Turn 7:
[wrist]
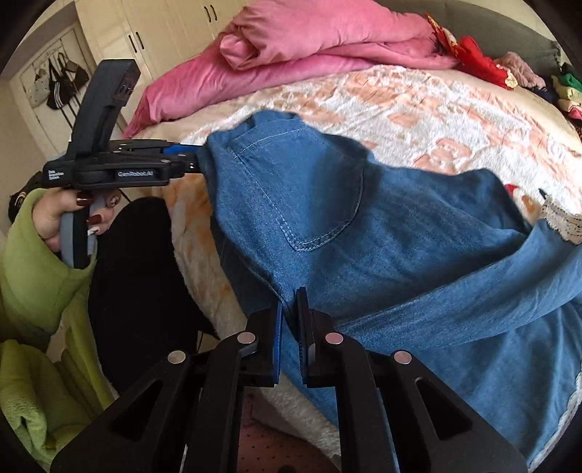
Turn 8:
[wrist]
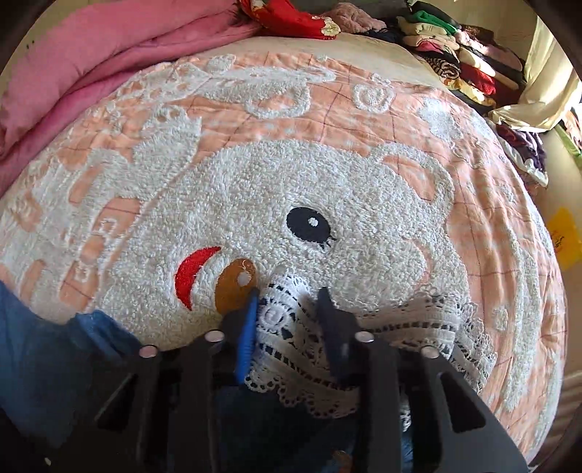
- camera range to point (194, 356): 6 cm
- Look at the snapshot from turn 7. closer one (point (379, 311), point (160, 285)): point (379, 311)
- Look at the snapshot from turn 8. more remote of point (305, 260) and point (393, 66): point (393, 66)
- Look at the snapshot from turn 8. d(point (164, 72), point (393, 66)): 59 cm
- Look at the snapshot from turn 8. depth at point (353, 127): 21 cm
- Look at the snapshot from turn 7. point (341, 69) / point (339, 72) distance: 2 cm
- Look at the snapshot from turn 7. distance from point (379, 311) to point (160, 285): 24 cm
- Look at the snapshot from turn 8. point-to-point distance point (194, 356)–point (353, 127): 24 cm
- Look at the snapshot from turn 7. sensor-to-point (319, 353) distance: 7 cm
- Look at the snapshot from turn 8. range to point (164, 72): 29 cm
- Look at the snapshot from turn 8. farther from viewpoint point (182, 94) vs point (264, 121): point (182, 94)
